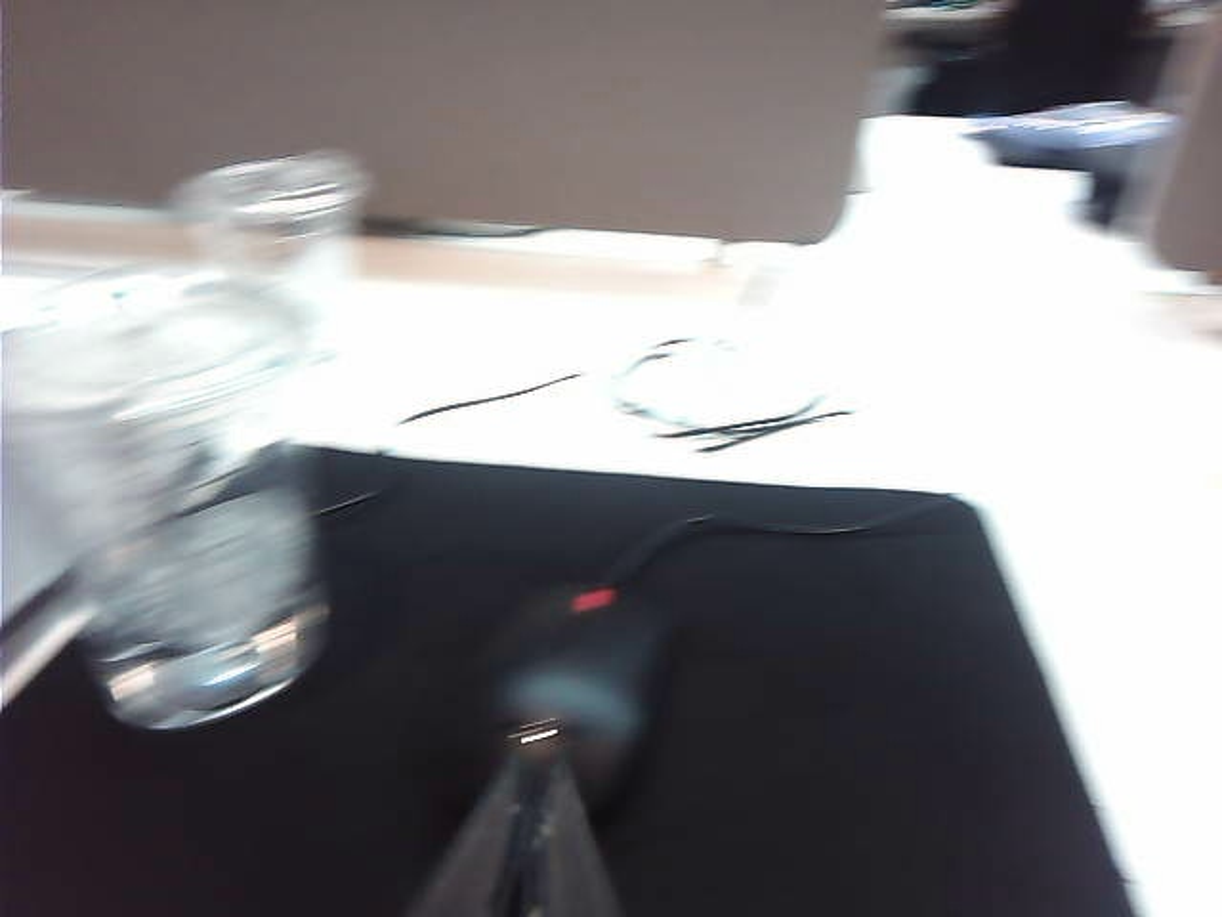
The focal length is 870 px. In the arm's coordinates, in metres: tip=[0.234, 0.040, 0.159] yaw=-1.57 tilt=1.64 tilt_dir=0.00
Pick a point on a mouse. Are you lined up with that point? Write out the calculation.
Mouse: at (583, 654)
Spot straight below the gripper: below the picture
Error right in the picture ≈ -0.004 m
Error up in the picture ≈ 0.150 m
Picture right, in the arm's axes = (cos(yaw), sin(yaw)) = (cos(-1.57), sin(-1.57)) = (0.001, -1.000)
Picture up, in the arm's axes = (-sin(yaw), cos(yaw)) = (1.000, 0.001)
Move = error right * picture right + error up * picture up = -0.004 * (0.001, -1.000) + 0.150 * (1.000, 0.001) = (0.150, 0.004) m
Goal = tip + move = (0.234, 0.040) + (0.150, 0.004) = (0.384, 0.044) m
Length of the move = sqrt(0.150^2 + 0.004^2) = 0.150 m
Lined up (within 0.02 m)? 0.150 >= 0.02, so no
